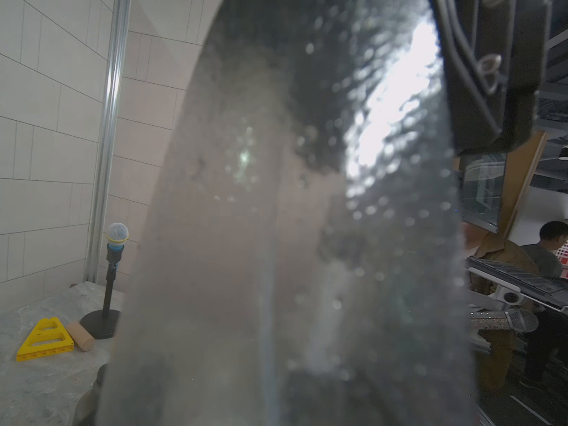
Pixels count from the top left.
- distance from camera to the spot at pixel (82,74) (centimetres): 62.2
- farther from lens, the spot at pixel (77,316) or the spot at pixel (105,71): spot at pixel (105,71)
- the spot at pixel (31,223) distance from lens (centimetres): 55.4
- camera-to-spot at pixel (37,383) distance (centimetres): 38.2
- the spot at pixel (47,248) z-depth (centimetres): 60.7
